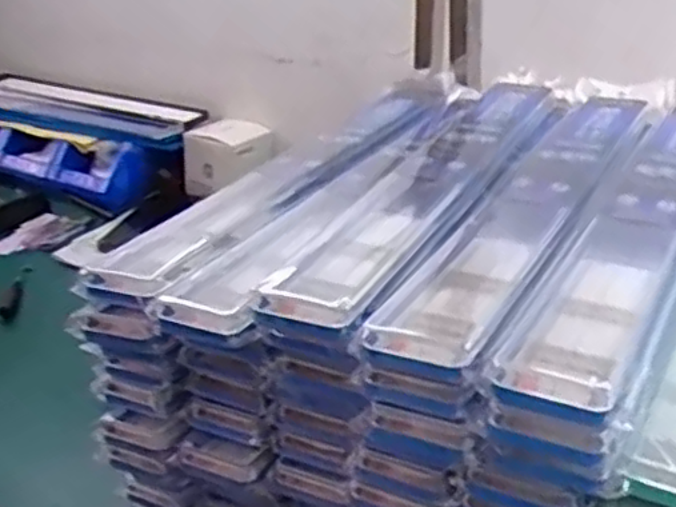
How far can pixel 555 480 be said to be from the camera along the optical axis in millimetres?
382

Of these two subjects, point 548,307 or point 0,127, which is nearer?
point 548,307

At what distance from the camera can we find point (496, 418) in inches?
15.02

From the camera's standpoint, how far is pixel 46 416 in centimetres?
81.7

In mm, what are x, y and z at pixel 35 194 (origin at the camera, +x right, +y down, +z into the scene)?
(-469, -92, 1336)

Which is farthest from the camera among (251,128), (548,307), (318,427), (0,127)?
(0,127)

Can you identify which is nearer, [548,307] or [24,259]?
[548,307]

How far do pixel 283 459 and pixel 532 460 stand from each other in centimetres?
18.0

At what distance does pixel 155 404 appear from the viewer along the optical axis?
554mm

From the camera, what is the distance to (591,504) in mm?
381

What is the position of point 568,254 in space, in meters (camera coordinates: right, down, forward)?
(0.135, 0.000, 0.488)

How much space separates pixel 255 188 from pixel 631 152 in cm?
28.7

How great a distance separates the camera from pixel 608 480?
368 mm

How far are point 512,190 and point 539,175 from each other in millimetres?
23

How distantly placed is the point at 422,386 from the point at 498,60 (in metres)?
0.582

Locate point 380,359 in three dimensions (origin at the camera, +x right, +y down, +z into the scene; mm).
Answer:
(21, 51, 406)

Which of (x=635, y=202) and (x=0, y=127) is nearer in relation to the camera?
(x=635, y=202)

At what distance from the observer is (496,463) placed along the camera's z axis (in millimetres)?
394

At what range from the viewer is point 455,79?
86.4 cm

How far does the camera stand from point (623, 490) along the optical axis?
14.81 inches

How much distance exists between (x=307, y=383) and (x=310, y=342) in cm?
3.7

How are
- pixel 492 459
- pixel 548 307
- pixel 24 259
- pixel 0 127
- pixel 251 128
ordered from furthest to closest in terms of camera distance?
pixel 0 127
pixel 251 128
pixel 24 259
pixel 548 307
pixel 492 459

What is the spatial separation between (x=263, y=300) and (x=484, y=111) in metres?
0.356
